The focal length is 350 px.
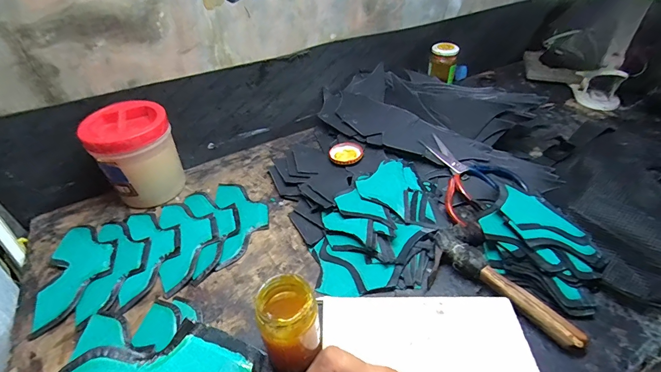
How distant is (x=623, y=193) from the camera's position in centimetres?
47.8

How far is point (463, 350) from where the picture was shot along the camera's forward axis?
1.258 ft

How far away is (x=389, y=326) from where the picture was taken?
1.333 ft

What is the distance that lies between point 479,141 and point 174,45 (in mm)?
554

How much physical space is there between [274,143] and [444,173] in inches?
13.57

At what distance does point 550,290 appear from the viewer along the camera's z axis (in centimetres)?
42.9

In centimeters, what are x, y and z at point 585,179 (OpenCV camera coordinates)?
(37.5, -1.0, 51.0)

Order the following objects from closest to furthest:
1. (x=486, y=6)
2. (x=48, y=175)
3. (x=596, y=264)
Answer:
(x=596, y=264), (x=48, y=175), (x=486, y=6)

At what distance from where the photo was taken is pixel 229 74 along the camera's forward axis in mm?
650

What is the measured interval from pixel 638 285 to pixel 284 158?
536 millimetres

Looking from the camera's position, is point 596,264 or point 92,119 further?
point 92,119

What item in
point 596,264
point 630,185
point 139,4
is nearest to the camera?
point 596,264

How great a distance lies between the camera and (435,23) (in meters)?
0.799

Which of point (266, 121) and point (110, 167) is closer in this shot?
point (110, 167)

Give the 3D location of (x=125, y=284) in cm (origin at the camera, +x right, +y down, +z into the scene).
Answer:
(-27.4, 13.1, 46.5)

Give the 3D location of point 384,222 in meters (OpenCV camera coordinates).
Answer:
(0.078, 0.052, 0.496)

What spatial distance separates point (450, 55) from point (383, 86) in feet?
0.605

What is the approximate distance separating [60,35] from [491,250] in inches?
27.36

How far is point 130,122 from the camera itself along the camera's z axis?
55.5cm

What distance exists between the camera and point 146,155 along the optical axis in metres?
0.535

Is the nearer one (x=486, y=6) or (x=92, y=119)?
(x=92, y=119)

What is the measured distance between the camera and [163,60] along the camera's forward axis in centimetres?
60.1

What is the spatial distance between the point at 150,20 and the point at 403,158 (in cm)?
47.6
